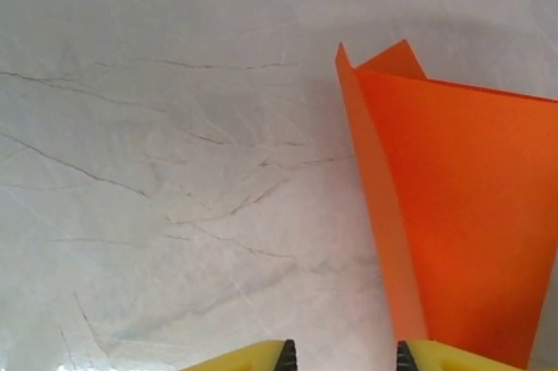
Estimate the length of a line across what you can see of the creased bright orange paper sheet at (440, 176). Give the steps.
True span ~ 9.2 cm
Endpoints: (399, 339), (464, 85)
Span in the image = sqrt((464 - 399)**2 + (339 - 85)**2) = 262 px
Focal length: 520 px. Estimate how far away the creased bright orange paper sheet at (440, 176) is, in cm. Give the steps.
Distance from the camera = focal length * true span / span in the image = 520 * 9.2 / 262 = 18.3 cm
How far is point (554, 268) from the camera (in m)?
0.201
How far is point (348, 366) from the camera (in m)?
0.185
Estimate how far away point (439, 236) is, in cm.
18.6
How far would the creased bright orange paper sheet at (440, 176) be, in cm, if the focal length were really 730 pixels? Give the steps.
Distance from the camera = focal length * true span / span in the image = 730 * 9.2 / 262 = 25.6 cm
